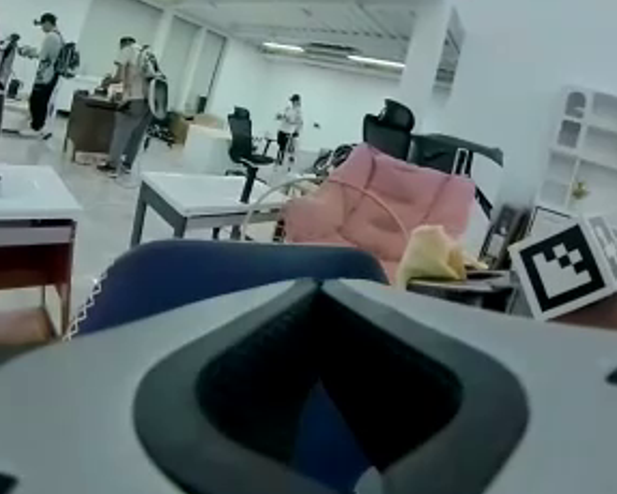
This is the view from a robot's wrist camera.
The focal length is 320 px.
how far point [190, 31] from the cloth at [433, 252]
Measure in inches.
Straight line: 237.8 in.
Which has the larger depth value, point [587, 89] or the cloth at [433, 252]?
That would be point [587, 89].
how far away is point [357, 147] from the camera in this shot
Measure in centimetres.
I'd estimate 159.4 cm.
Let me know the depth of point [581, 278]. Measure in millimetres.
About 205 mm from the camera.
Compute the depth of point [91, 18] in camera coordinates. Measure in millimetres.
It's roughly 3648 mm from the lens.
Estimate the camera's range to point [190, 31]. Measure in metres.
I'd say 4.564 m.
